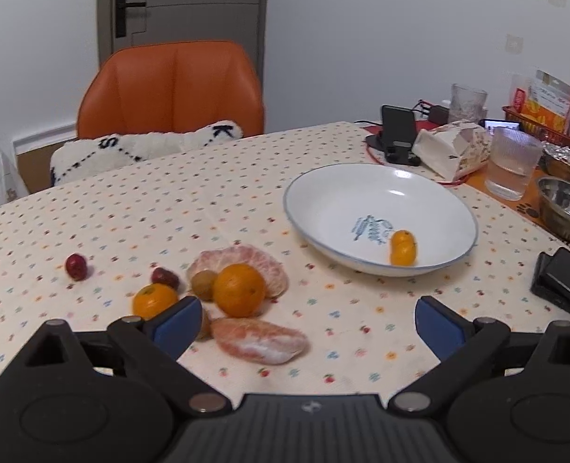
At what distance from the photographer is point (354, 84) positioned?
1.295 meters

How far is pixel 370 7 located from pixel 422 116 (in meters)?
0.593

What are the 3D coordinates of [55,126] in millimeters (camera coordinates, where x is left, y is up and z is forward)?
(1110, 484, 1352)

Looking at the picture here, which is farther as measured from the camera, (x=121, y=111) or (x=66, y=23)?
(x=66, y=23)

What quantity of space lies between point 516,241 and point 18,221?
2.152 feet

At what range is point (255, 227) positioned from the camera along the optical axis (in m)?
0.380

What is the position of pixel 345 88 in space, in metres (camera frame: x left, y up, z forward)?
(-0.246, 0.589, 1.347)

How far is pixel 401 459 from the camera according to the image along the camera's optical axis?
1.71 inches

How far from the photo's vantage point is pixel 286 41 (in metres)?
1.564

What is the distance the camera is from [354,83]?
1.293m

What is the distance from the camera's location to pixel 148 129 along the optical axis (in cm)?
81.9

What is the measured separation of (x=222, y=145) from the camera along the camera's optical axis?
582 millimetres

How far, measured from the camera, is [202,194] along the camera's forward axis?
0.439 m

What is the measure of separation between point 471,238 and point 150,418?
0.334 m

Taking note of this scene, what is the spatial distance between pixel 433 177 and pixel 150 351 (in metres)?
0.514

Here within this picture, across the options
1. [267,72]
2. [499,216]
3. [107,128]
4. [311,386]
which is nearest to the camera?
[311,386]

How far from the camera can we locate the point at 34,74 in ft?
3.832

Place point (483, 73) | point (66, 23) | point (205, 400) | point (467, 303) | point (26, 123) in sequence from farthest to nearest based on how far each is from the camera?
1. point (26, 123)
2. point (66, 23)
3. point (483, 73)
4. point (467, 303)
5. point (205, 400)

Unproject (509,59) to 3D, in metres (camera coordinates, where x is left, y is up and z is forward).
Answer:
(-0.614, 0.474, 0.733)

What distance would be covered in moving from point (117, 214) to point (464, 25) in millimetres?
1035

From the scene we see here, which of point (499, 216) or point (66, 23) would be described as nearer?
point (499, 216)

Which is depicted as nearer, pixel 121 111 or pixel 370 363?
pixel 370 363

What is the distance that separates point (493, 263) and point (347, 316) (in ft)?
0.626
